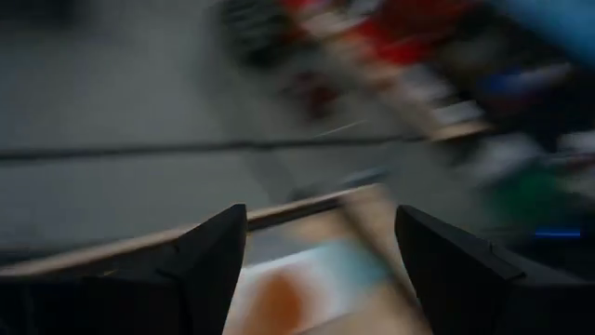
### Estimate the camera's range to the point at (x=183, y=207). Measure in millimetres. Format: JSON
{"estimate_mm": 1573}

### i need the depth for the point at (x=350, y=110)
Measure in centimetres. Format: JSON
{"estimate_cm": 348.6}

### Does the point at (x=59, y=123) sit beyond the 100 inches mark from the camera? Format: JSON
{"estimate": false}

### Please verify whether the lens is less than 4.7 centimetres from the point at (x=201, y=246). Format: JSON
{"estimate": false}

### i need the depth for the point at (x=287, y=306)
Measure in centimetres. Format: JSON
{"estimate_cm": 37.7}

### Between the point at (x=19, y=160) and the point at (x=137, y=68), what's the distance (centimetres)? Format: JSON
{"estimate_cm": 117.7}

